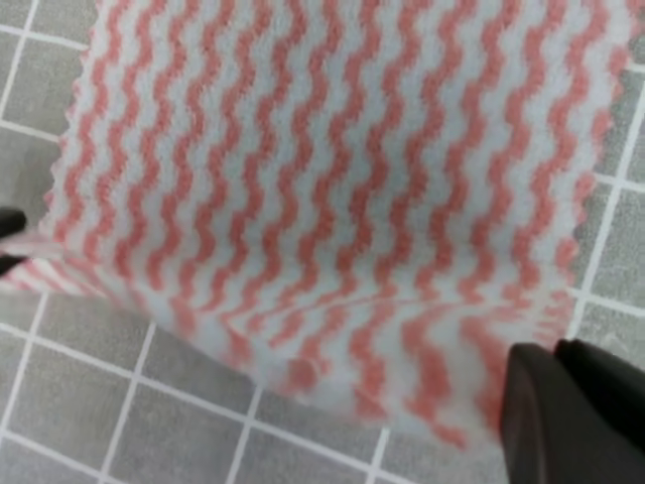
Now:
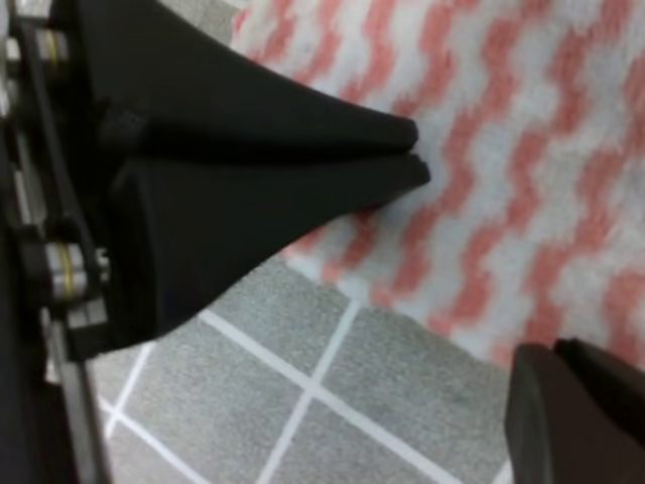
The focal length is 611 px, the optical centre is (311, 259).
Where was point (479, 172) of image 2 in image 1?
[246, 124]
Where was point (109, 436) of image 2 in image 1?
[30, 355]
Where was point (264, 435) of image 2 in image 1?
[143, 319]
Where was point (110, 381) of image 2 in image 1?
[25, 316]
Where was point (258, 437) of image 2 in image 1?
[139, 322]
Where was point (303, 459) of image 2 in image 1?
[172, 326]
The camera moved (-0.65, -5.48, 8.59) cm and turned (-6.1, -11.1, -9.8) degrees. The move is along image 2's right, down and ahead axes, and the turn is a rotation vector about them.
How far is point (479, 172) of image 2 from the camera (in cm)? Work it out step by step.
Same point in image 1: (246, 124)
Lens distortion: small
Without the rotation = (246, 124) rotated by (6.1, 11.1, 9.8) degrees = (395, 54)
Shift in y = 54 - 172 = -118 px
Pixels from centre = 54 - 259 = -205 px
Depth = (focal length * move down - pixels from centre * move ahead) / shift = (611 * (-5.48) - (-205) * 8.59) / (-118) = (-3348.28 - (-1760.95)) / (-118) = -1587.33 / (-118) = 13.5 cm
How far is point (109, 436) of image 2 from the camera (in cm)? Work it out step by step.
Same point in image 1: (30, 355)
Lens distortion: small
Without the rotation = (30, 355) rotated by (6.1, 11.1, 9.8) degrees = (158, 249)
Shift in y = 249 - 436 = -187 px
Pixels from centre = 249 - 259 = -10 px
Depth = (focal length * move down - pixels from centre * move ahead) / shift = (611 * (-5.48) - (-10) * 8.59) / (-187) = (-3348.28 - (-85.9)) / (-187) = -3262.38 / (-187) = 17.4 cm
